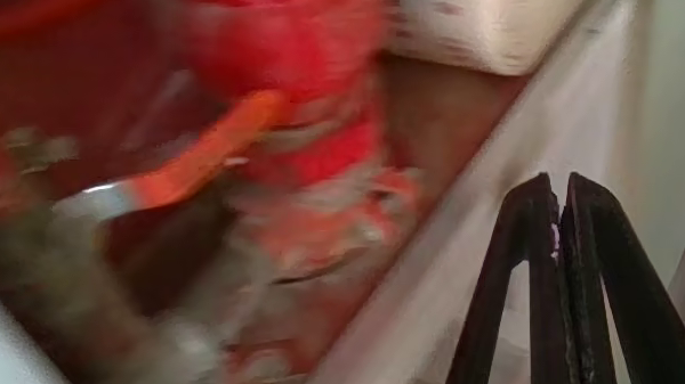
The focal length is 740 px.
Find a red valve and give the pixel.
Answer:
(289, 51)

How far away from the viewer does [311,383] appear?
416 mm

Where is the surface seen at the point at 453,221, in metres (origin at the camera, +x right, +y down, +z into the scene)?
(0.075, 0.020, 0.491)

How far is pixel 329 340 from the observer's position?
0.431 meters

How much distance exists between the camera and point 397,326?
44.6cm

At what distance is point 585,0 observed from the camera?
2.068 ft

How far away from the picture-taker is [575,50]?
2.021 ft

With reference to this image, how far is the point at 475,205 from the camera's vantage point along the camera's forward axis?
50.3 cm

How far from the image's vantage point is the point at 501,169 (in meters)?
0.529

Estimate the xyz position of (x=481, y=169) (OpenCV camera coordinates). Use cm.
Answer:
(9.8, -1.7, 51.9)

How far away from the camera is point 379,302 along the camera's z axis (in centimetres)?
44.9
